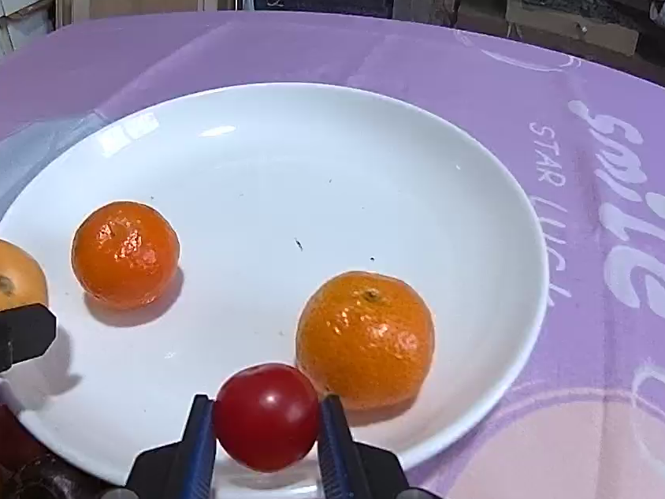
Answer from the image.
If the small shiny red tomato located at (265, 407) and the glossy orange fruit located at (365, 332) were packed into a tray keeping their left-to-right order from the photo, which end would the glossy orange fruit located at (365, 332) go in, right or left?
Right

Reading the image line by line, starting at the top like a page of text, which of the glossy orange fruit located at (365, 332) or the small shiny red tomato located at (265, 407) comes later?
The small shiny red tomato

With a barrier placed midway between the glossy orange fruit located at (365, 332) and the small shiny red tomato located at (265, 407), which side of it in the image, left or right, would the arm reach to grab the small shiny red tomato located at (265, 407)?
Left

